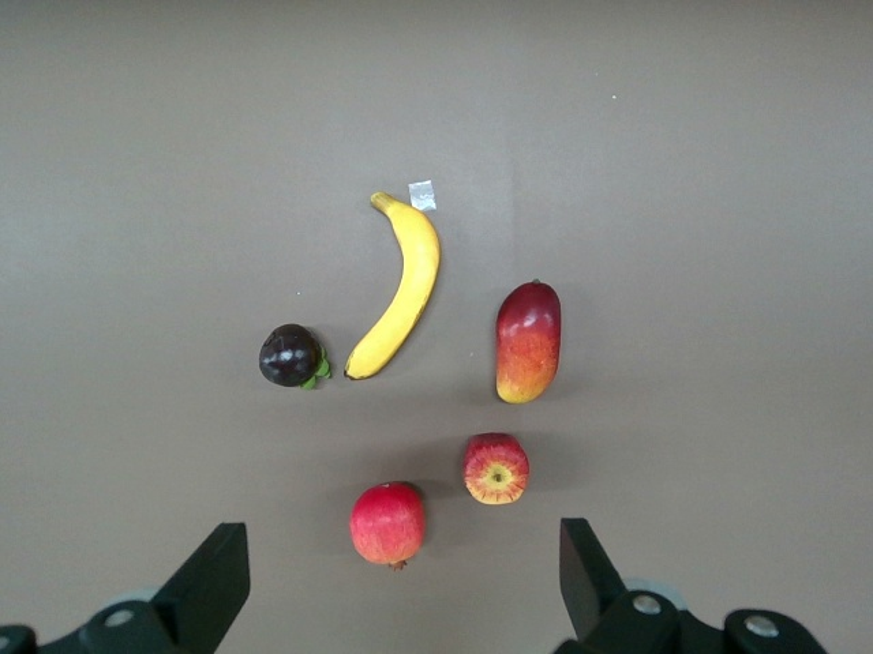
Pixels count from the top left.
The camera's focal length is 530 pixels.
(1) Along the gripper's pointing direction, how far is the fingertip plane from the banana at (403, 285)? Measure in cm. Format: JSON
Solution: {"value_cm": 36.8}
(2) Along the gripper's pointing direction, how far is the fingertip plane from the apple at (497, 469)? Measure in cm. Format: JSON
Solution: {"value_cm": 33.5}
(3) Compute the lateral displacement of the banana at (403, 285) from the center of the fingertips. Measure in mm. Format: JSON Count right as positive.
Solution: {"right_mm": -28}
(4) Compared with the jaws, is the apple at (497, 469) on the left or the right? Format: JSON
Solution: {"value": "right"}
